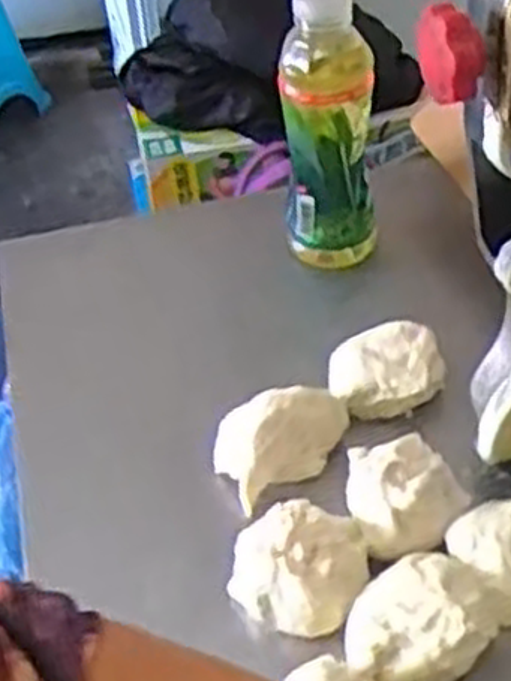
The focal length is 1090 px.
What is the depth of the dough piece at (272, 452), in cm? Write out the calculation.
Opposite edges: (220, 476), (340, 400)
Real size ≈ 9.0 cm
Size in the image = √((340 − 220)² + (476 − 400)²) = 142 px
Distance = focal length × real size ÷ size in the image = 1090 × 9.0 ÷ 142 = 69.1 cm
